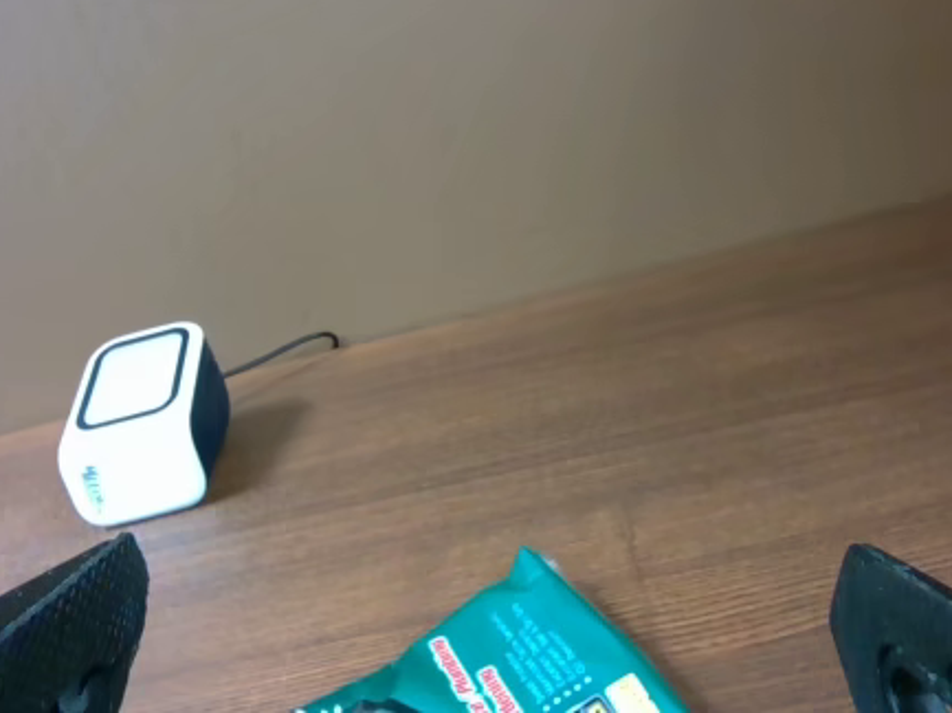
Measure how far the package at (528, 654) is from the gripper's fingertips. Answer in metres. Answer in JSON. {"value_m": 0.199}
